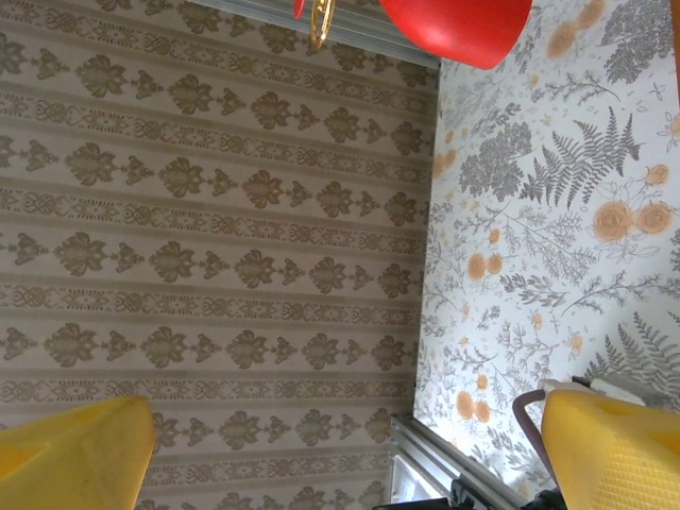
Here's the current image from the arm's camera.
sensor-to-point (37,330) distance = 24.4 inches.
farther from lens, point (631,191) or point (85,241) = Point (85,241).
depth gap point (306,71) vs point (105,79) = 4.3 inches.
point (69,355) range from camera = 24.9 inches.
